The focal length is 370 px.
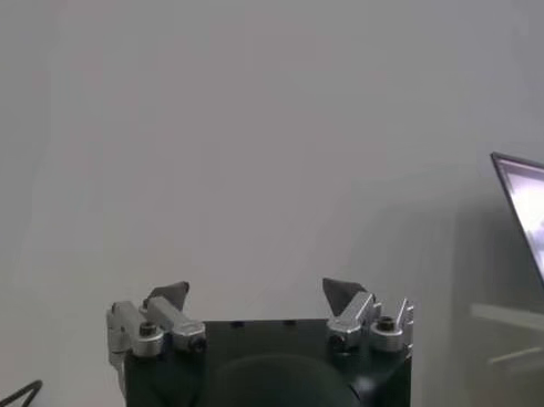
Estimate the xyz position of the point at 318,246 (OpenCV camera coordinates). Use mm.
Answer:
(73, 68, 586)

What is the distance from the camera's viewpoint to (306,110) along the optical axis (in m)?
0.600

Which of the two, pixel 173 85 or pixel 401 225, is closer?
pixel 173 85

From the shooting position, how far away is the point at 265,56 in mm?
584

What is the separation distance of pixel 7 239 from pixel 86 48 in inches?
11.19

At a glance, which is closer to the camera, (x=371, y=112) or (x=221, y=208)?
(x=221, y=208)

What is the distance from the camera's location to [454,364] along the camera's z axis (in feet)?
2.109

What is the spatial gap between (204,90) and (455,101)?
469mm

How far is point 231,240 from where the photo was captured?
1.780 feet

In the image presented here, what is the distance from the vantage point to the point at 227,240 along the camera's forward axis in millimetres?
541

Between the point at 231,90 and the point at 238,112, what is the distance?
3.6 cm

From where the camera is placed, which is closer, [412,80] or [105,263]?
[105,263]

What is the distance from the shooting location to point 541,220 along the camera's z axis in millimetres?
602

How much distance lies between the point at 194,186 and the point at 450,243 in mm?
461

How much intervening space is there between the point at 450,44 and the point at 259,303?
59.2cm

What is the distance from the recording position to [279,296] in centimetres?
55.7

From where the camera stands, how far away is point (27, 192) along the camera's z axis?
1.519 ft

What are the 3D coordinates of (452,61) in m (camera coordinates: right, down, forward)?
(0.337, -0.266, 0.707)

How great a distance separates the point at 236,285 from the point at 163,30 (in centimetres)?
39.4

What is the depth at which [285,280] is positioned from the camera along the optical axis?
563 millimetres

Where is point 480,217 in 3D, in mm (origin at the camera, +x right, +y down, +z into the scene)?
(382, 26, 694)
